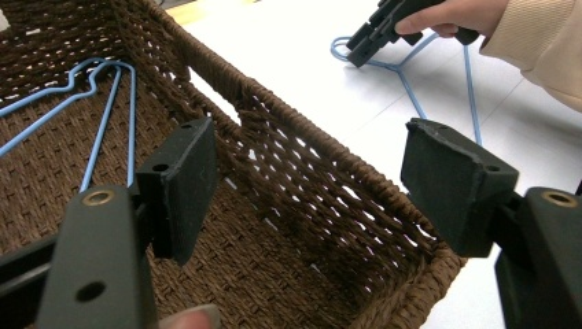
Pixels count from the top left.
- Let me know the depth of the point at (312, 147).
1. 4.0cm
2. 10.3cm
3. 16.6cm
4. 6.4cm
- 3. 16.6cm
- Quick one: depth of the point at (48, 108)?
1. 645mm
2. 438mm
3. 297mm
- 3. 297mm
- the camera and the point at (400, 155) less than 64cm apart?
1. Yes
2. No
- 1. Yes
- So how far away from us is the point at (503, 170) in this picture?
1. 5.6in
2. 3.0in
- 2. 3.0in
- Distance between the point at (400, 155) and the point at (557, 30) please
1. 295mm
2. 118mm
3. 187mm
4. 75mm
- 3. 187mm
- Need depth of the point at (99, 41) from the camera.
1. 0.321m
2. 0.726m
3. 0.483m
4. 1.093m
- 1. 0.321m
